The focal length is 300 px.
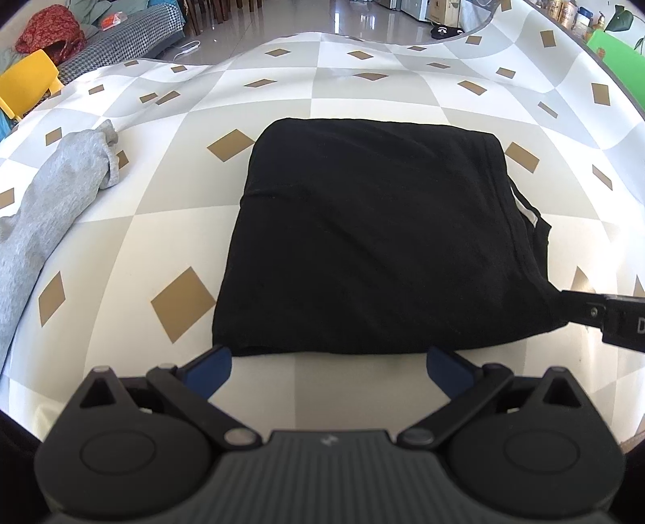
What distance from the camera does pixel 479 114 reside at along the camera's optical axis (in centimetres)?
34.1

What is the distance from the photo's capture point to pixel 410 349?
0.18 metres

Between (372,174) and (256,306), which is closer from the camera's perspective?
(256,306)

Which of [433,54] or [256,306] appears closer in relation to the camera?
[256,306]

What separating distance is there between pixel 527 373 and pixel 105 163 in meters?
0.46

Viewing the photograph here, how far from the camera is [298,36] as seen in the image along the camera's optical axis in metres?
0.57

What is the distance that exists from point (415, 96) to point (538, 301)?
32.7 centimetres

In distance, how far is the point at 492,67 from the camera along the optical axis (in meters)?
0.51

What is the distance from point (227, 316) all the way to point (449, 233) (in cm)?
16.5

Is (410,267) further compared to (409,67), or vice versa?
(409,67)

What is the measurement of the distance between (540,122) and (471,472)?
20.64 inches

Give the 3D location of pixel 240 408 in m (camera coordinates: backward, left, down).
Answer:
(-0.172, 0.056, 0.083)

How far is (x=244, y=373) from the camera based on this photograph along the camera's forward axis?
7.11 inches

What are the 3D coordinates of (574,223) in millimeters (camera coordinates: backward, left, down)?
(-246, -271, -60)

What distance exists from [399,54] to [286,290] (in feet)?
2.26

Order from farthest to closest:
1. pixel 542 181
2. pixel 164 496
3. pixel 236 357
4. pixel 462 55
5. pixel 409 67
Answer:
pixel 462 55 > pixel 409 67 > pixel 542 181 > pixel 236 357 > pixel 164 496

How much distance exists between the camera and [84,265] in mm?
222

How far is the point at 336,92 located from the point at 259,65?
0.767 ft

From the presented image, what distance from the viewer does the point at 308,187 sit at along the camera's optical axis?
8.51 inches

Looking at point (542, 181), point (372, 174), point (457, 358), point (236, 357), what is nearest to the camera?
point (457, 358)

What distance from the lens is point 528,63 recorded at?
452 millimetres

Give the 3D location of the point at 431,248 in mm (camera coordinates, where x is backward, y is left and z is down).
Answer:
(-201, -72, -21)

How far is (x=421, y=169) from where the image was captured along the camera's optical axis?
231 millimetres
